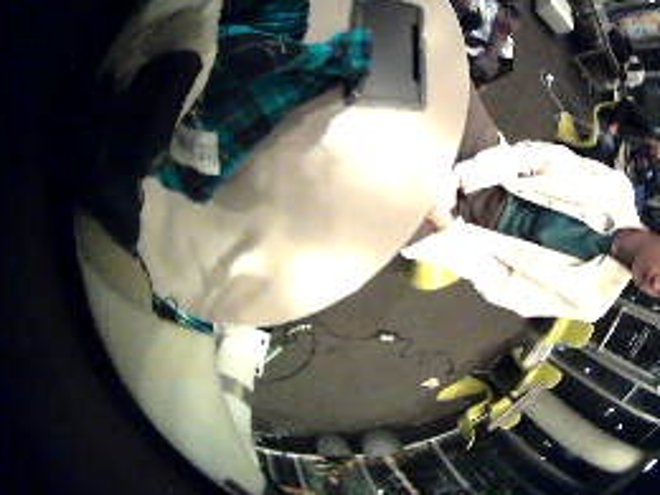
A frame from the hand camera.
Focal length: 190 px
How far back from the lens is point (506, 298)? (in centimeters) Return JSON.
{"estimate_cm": 39.1}

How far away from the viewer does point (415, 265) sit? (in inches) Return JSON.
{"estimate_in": 28.7}

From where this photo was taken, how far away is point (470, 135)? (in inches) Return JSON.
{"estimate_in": 14.9}

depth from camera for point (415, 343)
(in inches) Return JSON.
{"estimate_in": 57.3}

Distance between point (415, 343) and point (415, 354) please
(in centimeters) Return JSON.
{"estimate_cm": 14.3}

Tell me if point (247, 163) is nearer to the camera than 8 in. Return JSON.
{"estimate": false}

